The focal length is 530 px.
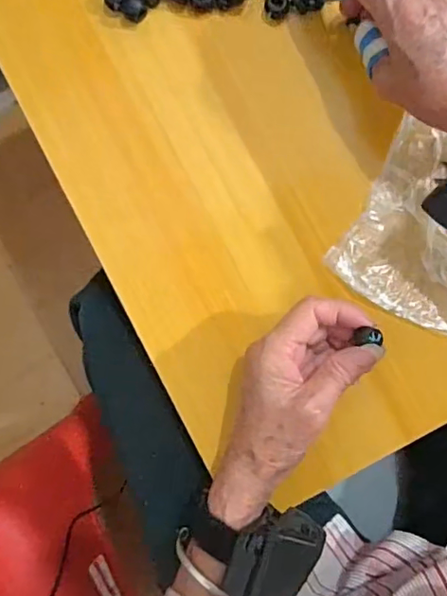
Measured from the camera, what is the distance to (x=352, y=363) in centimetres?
31.9

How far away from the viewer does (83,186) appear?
38.4 centimetres

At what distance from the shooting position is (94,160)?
38.2 cm

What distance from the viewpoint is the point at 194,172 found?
37.8 centimetres

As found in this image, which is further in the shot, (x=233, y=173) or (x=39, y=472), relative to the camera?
(x=39, y=472)

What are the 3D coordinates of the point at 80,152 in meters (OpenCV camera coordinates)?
(-0.100, -0.104, 0.381)

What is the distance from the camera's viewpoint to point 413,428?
0.36m

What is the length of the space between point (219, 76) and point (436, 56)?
0.16m

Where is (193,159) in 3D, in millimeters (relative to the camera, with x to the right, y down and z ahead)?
(-21, -100, 378)

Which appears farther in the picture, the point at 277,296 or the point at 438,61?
the point at 277,296

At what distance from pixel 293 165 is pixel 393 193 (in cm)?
7.4

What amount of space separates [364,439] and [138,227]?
219 millimetres

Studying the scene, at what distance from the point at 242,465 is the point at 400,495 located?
0.22 metres

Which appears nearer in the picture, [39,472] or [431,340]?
[431,340]

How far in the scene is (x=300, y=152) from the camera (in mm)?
367

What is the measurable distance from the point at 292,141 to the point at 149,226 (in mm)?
119

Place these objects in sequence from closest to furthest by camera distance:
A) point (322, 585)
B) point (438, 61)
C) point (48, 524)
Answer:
1. point (438, 61)
2. point (322, 585)
3. point (48, 524)

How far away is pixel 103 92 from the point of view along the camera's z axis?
1.259 ft

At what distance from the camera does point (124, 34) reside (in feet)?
1.25

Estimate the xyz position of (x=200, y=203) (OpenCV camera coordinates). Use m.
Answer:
(-0.016, -0.068, 0.379)

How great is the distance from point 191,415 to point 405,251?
0.19m

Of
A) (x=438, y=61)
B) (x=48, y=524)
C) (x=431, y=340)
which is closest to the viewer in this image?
(x=438, y=61)

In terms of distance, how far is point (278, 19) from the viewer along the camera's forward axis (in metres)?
0.36
